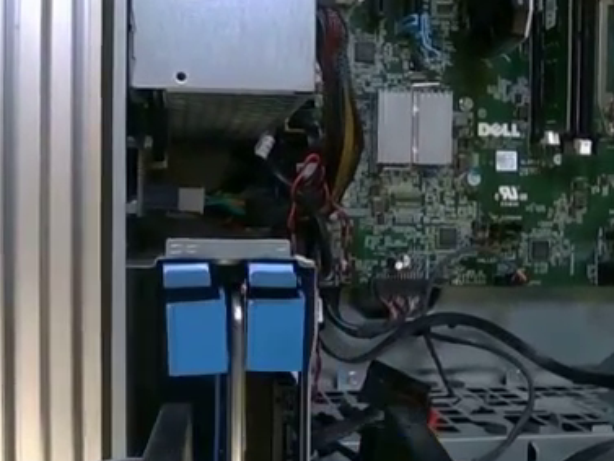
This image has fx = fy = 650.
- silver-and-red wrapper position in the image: not in frame
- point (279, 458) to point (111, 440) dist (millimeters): 63
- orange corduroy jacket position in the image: not in the image
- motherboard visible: yep
